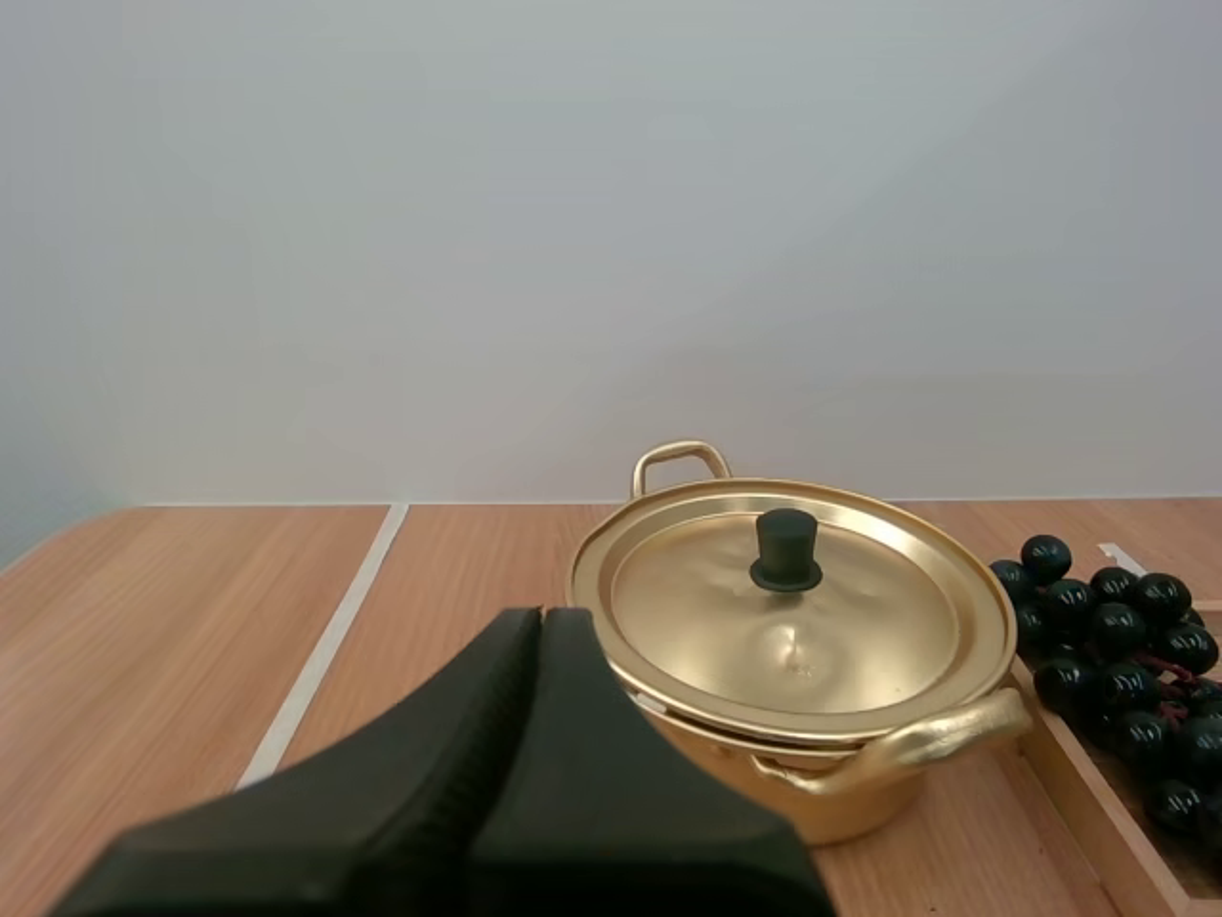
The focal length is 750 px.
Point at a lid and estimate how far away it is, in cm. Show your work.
Pixel: (829, 619)
Opposite edges: (582, 545), (997, 682)
Size in the image = sqrt((997 - 582)^2 + (682 - 545)^2) = 437 px
Physical size: about 16.4 cm
Depth = focal length * physical size / size in the image = 750 * 16.4 / 437 = 28.1 cm
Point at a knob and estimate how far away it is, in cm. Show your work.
Pixel: (787, 568)
Opposite edges: (786, 509), (786, 591)
Size in the image = 591 - 509 = 82 px
Physical size: about 3.1 cm
Depth = focal length * physical size / size in the image = 750 * 3.1 / 82 = 28.4 cm
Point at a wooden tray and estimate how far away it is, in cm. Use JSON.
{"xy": [1152, 874], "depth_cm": 23.2}
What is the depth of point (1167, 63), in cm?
39.1
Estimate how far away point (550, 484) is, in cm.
50.2
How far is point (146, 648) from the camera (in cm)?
37.6
